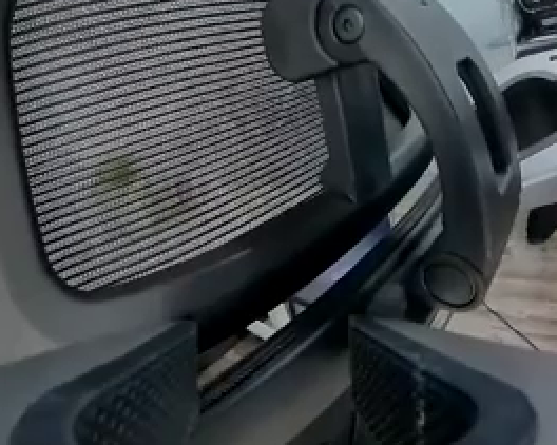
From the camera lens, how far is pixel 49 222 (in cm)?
8.4

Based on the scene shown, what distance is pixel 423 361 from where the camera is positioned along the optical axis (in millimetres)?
71

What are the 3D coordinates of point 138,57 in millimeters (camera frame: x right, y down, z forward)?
(-44, -50, 84)

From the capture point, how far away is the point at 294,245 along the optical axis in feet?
0.37

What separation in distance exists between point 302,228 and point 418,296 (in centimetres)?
4.9

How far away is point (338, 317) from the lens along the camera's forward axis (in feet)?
0.34

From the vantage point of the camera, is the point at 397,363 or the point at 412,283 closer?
the point at 397,363

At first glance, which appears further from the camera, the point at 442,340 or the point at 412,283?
the point at 412,283

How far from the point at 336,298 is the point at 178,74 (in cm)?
9.0

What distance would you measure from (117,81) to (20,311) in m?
0.08

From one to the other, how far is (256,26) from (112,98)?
57mm

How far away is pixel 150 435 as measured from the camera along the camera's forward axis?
73mm

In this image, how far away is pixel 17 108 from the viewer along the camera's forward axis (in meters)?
0.07

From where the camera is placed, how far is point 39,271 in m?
0.08

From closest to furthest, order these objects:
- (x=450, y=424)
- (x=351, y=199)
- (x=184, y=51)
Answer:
(x=450, y=424)
(x=184, y=51)
(x=351, y=199)

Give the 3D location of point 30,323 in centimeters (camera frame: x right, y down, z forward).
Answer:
(-7.4, 3.4, 8.3)

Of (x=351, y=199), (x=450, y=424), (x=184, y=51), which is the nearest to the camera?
(x=450, y=424)

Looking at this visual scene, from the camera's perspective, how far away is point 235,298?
0.11m

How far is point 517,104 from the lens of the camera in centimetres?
18.9

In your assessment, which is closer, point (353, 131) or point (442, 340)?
point (442, 340)

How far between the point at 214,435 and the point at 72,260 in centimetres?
6.7

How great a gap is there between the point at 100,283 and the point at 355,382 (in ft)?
0.28

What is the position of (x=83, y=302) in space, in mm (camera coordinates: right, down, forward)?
(-58, 26, 89)
